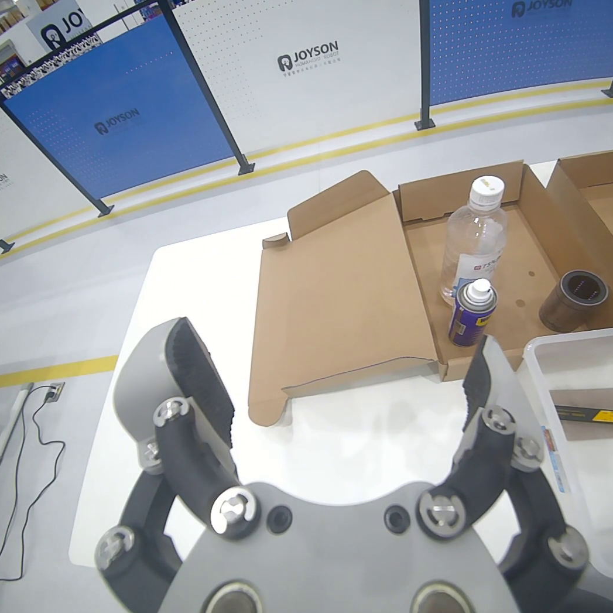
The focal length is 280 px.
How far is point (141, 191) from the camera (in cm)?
250.0
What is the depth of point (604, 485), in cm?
27.4
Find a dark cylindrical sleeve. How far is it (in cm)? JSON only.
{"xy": [572, 302], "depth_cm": 31.1}
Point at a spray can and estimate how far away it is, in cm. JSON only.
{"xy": [472, 317], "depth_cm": 31.6}
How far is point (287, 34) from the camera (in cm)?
163.5
